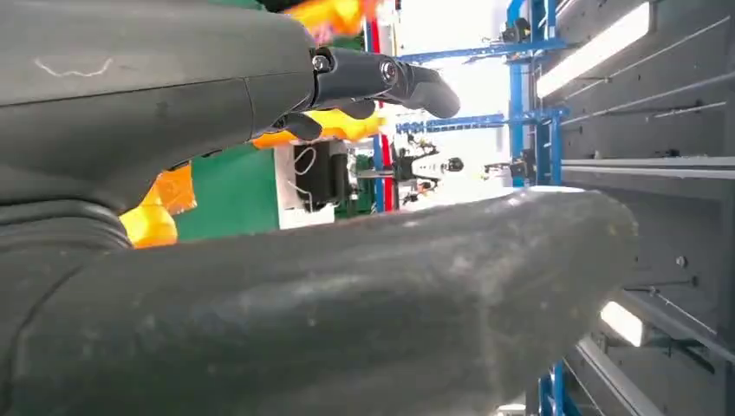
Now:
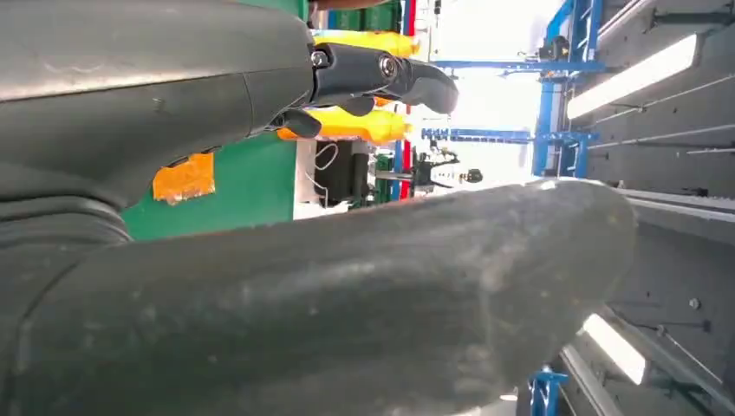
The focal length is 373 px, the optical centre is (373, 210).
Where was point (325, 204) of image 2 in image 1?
[310, 208]
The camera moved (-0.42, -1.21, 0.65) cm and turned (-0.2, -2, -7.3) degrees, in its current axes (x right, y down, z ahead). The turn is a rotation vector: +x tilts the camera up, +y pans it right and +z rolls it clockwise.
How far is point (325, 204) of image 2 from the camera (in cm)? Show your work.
In image 1: (310, 208)
Lens distortion: small
With the camera's turn undone = (310, 208) rotated by (0.2, 2, 7.3) degrees = (324, 200)
Disparity in y = 200 - 204 = -4 px, too small to triangulate
Depth ≈ 98.9 cm
